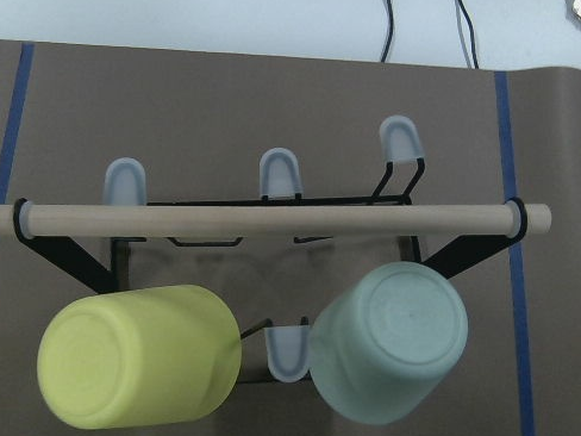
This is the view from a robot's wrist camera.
Prompt: Estimate depth: the spot at (386,5).
Response: 0.616 metres

Prompt: Pick the nearer of the spot at (410,130) and the spot at (156,80).
Response: the spot at (410,130)

Prompt: Camera-to-spot at (131,36) range?
Response: 0.584 metres

Prompt: how far away is the spot at (536,219) from the camera in this shot
Response: 0.249 metres

Prompt: Along the viewing direction, how far away is the spot at (508,413)?
Response: 0.402 metres

Prompt: So how far away from us is the spot at (29,223) in this picture?
Response: 0.236 metres

Prompt: Work out how far the spot at (29,223) is from the spot at (156,80).
Response: 0.250 metres

